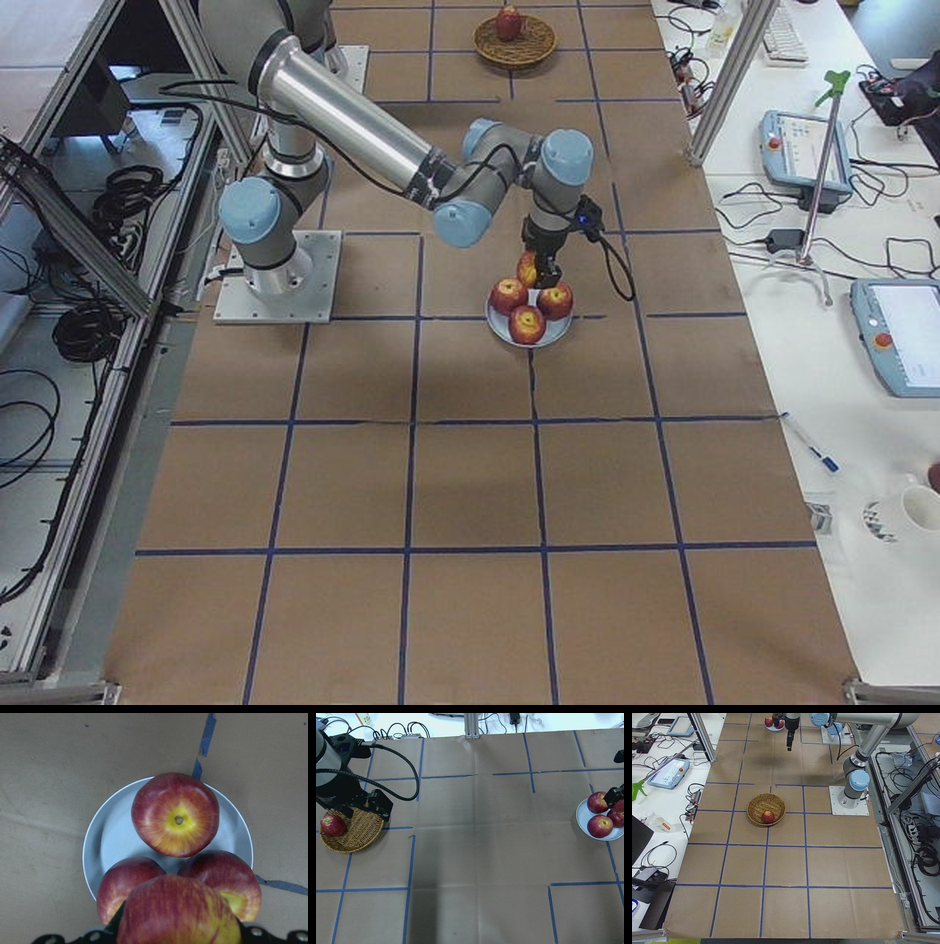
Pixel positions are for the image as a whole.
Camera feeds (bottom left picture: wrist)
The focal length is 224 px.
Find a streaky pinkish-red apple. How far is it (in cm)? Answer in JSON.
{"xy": [179, 911], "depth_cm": 9.8}
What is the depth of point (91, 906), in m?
0.276
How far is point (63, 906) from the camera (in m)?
0.277
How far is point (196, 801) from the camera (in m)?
0.174
